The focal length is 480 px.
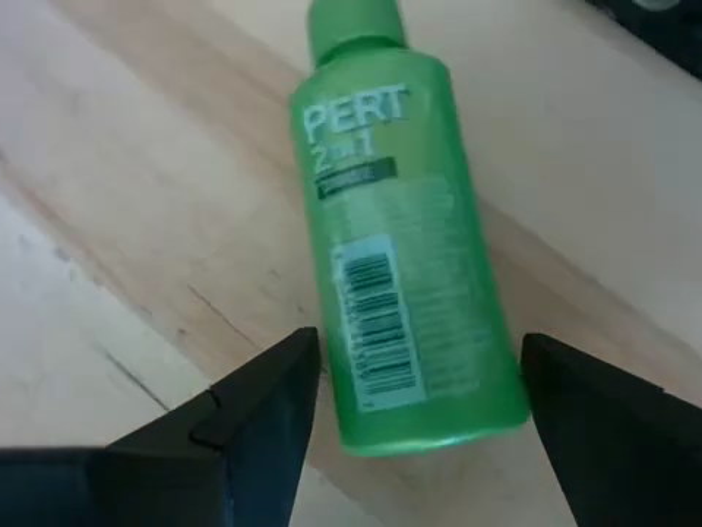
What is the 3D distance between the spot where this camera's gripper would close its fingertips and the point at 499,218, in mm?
38

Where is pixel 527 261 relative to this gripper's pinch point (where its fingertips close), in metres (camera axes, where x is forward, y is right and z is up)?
(0.004, 0.026, 0.021)

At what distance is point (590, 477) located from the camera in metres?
0.08

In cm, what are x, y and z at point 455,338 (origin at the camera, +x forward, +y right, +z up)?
(8.3, 1.9, -1.3)

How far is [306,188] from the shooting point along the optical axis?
0.308 feet

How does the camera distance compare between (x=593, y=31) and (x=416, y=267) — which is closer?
(x=416, y=267)

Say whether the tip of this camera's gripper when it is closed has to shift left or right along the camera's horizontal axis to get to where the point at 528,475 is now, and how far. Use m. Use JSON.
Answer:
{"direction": "right", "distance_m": 0.024}

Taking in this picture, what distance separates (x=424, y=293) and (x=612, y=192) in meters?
0.07

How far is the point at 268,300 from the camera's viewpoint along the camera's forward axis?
0.367 feet

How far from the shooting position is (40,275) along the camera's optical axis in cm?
11.4

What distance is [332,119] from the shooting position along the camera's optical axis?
0.296ft

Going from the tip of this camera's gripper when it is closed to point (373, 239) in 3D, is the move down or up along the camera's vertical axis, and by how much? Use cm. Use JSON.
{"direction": "up", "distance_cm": 2.4}

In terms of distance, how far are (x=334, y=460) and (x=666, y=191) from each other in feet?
0.35

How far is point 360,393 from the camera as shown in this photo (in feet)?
0.28

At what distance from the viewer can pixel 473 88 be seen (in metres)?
0.12

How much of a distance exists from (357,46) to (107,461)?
87 millimetres

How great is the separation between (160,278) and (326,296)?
0.05 m

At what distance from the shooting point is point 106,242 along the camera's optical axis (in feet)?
0.38

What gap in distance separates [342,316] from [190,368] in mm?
44

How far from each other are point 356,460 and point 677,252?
0.09 meters

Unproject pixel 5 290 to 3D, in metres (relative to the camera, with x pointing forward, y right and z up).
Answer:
(0.113, -0.080, -0.006)

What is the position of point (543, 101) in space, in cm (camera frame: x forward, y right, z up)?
(12.1, 5.0, 4.2)

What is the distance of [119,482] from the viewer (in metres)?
0.04

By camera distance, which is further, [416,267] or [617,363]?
[617,363]

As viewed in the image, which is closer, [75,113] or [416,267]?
[416,267]
